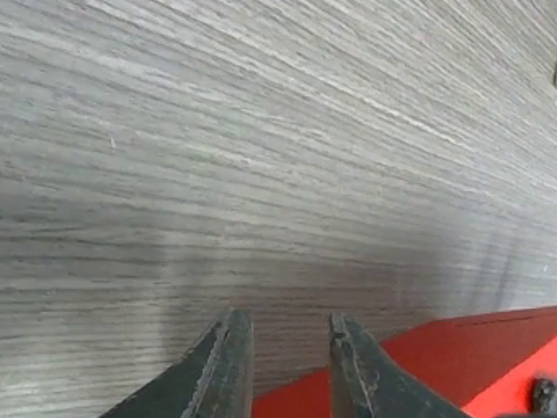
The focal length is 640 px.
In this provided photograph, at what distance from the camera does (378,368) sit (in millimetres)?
102

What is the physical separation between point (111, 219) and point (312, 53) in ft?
0.257

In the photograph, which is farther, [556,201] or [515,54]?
[556,201]

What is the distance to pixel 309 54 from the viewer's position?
189 mm

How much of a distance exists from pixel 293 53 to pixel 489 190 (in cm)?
15.7

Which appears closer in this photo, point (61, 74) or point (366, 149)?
point (61, 74)

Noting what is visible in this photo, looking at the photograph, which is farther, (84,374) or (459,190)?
(459,190)

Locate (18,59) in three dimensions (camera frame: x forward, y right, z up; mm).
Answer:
(128, -50, 29)

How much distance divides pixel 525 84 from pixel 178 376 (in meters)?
0.259

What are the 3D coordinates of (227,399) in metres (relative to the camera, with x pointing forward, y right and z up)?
(0.095, -0.008, -0.029)

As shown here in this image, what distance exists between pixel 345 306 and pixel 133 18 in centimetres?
13.0

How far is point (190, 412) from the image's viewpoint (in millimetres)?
85

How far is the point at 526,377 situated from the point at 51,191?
13.7cm

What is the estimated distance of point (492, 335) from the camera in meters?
0.226

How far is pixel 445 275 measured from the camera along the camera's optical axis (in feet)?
0.943

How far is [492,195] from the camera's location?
30.6 centimetres

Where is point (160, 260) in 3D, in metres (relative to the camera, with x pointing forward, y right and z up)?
(0.165, -0.030, -0.013)

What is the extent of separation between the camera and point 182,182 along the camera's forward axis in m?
0.164

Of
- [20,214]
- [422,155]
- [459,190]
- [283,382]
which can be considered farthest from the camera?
[459,190]

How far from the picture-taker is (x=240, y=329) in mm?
128

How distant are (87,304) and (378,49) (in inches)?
4.88

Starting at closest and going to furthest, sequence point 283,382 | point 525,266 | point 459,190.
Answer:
point 283,382 → point 459,190 → point 525,266

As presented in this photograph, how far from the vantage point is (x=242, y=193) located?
0.593 ft
